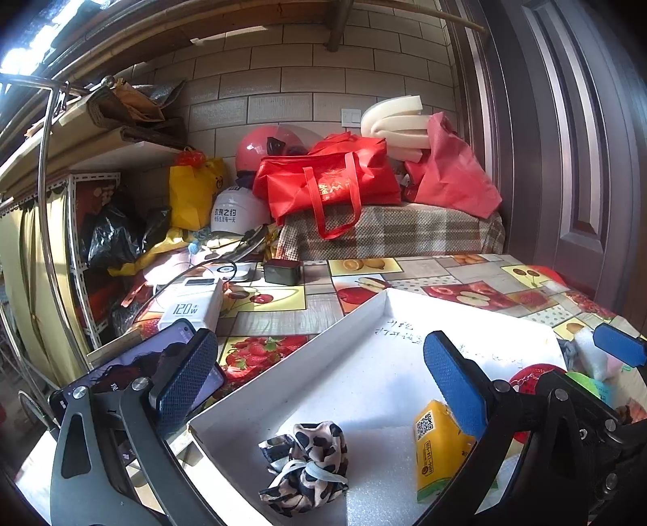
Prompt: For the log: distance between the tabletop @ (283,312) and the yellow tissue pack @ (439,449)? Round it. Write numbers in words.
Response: Twenty-nine centimetres

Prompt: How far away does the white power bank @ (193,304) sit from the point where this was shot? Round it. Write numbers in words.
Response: Twenty-nine centimetres

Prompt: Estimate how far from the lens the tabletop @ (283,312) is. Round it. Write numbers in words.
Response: Thirty-six centimetres

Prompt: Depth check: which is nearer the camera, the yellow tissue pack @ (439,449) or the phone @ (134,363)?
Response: The yellow tissue pack

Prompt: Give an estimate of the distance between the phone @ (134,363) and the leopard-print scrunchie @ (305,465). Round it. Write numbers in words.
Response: Fifteen centimetres

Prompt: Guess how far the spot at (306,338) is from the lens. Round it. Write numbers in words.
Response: Thirty centimetres

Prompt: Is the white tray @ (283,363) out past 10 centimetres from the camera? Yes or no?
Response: Yes

